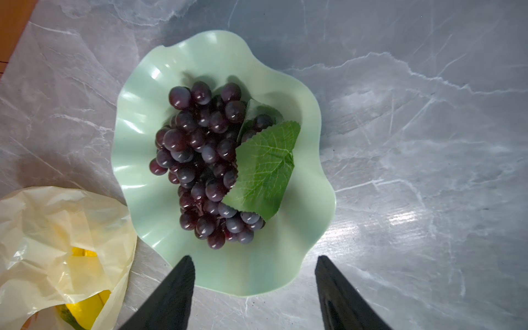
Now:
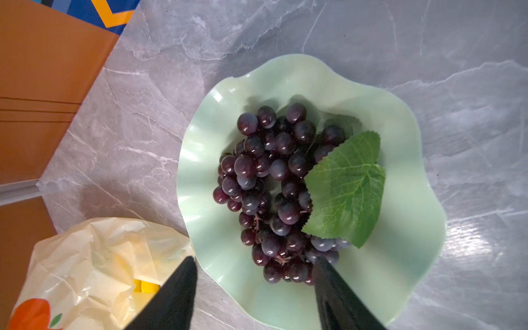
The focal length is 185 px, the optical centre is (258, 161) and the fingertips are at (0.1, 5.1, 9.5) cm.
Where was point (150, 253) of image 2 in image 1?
[87, 222]
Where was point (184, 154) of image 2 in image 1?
[121, 124]
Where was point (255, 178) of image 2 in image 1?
[191, 153]
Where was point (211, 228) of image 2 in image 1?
[150, 198]
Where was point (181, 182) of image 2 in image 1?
[117, 151]
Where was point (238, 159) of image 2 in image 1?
[168, 132]
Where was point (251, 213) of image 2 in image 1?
[188, 186]
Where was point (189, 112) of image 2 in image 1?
[124, 80]
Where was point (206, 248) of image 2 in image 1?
[144, 217]
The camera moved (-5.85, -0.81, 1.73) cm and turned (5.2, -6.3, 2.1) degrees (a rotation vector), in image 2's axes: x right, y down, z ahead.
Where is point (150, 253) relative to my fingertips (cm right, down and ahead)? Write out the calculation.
Same point in image 1: (87, 222)
Lens distortion: small
Corrected for the turn = (87, 222) rotated by (-5.2, 6.3, -2.1) degrees = (119, 240)
Shift in x = 119 − 150 = -31 px
Pixels from centre = 119 − 258 = -139 px
Depth = (focal length × move right − pixels from centre × move ahead) ÷ shift = (185 × (-5.85) − (-139) × 1.73) ÷ (-31) = (-1082.25 − (-240.47)) ÷ (-31) = -841.78 ÷ (-31) = 27.2 cm
Right of the camera ≈ -16.0 cm
Down from the camera ≈ 12.6 cm
From the fingertips = (right, down, depth) − fingertips = (-16.0, 12.6, 27.2) − (0.1, 5.1, 9.5) = (-16.1, 7.5, 17.7) cm
Between the fingers? no
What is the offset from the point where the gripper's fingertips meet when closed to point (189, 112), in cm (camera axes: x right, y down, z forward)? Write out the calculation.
Same point in image 1: (124, 80)
Lens distortion: small
Corrected for the turn = (124, 80) rotated by (-5.2, 6.3, -2.1) degrees = (154, 108)
Shift in x = 154 − 189 = -35 px
Pixels from centre = 154 − 258 = -104 px
Depth = (focal length × move right − pixels from centre × move ahead) ÷ shift = (185 × (-5.85) − (-104) × 1.73) ÷ (-35) = (-1082.25 − (-179.92)) ÷ (-35) = -902.33 ÷ (-35) = 25.8 cm
Right of the camera ≈ -9.6 cm
Down from the camera ≈ -6.4 cm
From the fingertips = (right, down, depth) − fingertips = (-9.6, -6.4, 25.8) − (0.1, 5.1, 9.5) = (-9.7, -11.5, 16.3) cm
Between the fingers? no
